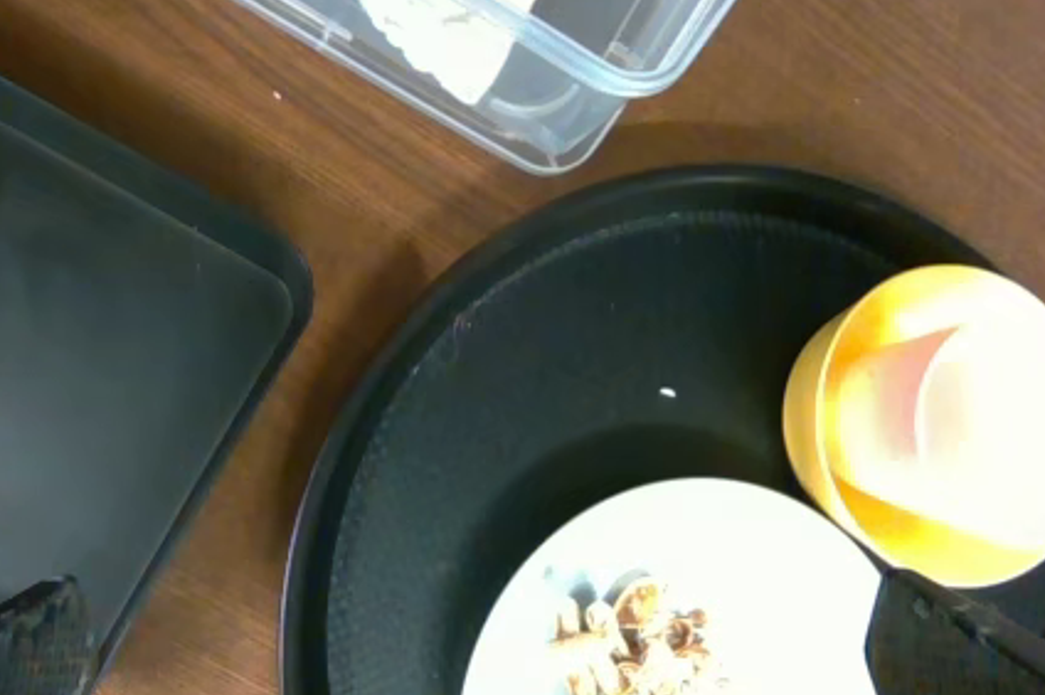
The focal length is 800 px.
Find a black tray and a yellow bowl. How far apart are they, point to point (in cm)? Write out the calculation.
Black tray: at (664, 284), depth ≈ 33.4 cm
Yellow bowl: at (932, 296), depth ≈ 30.4 cm
Gap in the image plane ≈ 9.7 cm
Depth gap = 33.4 - 30.4 = 3.0 cm
Straight-line distance = √(gap in the image plane² + depth gap²) = √(9.7² + 3.0²) = 10.2 cm
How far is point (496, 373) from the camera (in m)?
0.320
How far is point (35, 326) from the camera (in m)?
0.295
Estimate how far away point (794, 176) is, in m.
0.334
